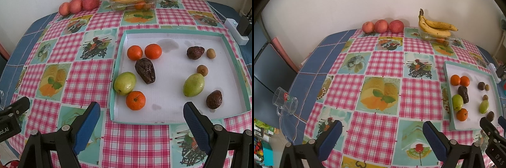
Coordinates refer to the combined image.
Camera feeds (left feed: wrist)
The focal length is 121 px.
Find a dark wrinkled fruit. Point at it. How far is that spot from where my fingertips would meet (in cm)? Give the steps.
Where the fingertips would meet: at (141, 104), depth ≈ 12.9 cm
Dark wrinkled fruit: at (145, 70), depth ≈ 23.8 cm
Ahead = object depth − fingertip depth = 23.8 − 12.9 = 10.9 cm
Right of the fingertips ≈ 0.8 cm
Down from the fingertips ≈ -3.7 cm
Distance = √(ahead² + right² + down²) = √(10.9² + 0.8² + (-3.7)²) = 11.5 cm
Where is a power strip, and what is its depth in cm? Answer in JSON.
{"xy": [235, 32], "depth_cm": 30.5}
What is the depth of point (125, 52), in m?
0.298
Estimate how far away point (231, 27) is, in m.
0.320
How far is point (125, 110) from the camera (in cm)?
22.3
